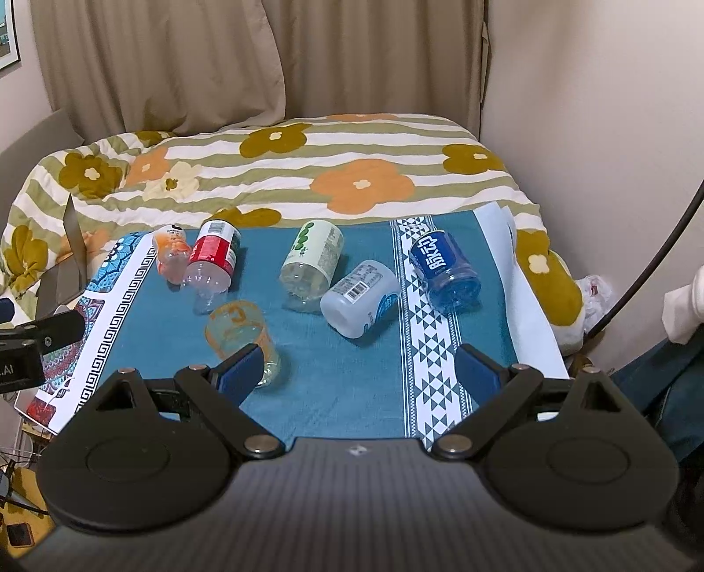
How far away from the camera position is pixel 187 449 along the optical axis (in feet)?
0.16

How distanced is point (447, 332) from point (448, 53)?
54.51 inches

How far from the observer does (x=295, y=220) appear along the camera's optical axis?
0.83 meters

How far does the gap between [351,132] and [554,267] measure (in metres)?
0.86

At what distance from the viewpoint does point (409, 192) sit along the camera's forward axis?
882 mm

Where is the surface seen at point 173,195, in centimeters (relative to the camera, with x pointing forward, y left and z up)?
(97.2, 62.4, 25.2)

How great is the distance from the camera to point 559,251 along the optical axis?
2.904 ft

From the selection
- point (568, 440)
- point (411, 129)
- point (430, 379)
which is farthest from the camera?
point (411, 129)

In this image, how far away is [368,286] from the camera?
1.135 ft

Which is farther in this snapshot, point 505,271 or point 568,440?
point 505,271

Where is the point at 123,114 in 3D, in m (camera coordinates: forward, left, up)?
(1.218, 1.186, 0.789)

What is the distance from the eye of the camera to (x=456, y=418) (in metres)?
0.29

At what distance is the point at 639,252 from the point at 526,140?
62.1 centimetres

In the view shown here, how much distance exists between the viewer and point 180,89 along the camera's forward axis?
1222 millimetres

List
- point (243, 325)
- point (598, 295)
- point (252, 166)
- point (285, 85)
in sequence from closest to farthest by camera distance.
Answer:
point (243, 325), point (598, 295), point (252, 166), point (285, 85)

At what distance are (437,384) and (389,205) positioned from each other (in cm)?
60.0

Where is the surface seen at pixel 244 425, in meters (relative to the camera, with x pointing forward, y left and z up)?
(0.062, 0.024, -0.034)

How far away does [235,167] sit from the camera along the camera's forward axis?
3.440 ft

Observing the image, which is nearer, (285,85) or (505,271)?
(505,271)

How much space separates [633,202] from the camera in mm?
549

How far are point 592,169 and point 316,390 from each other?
85.9cm

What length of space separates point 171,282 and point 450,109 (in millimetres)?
1444

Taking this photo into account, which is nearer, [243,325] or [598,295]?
[243,325]
